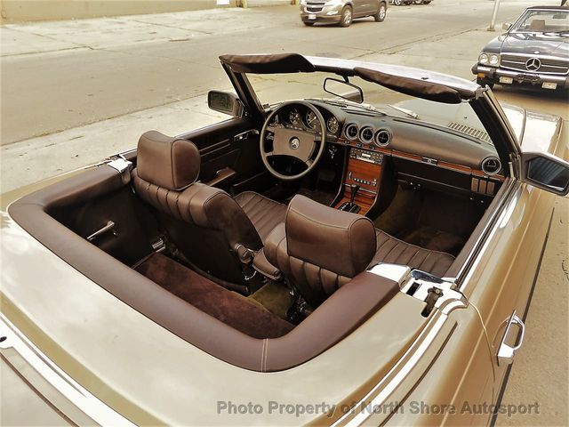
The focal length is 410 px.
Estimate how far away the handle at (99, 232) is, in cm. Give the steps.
Opposite edges: (89, 241), (115, 223)
True size ≈ 12.7 cm
Size in the image = √((115 − 89)² + (241 − 223)²) = 32 px
Depth = focal length × true size / size in the image = 410 × 12.7 / 32 = 162.7 cm
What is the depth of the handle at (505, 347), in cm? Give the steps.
Opposite edges: (514, 310), (499, 365)
True size ≈ 15.6 cm
Size in the image = √((514 − 499)² + (365 − 310)²) = 57 px
Depth = focal length × true size / size in the image = 410 × 15.6 / 57 = 112.2 cm
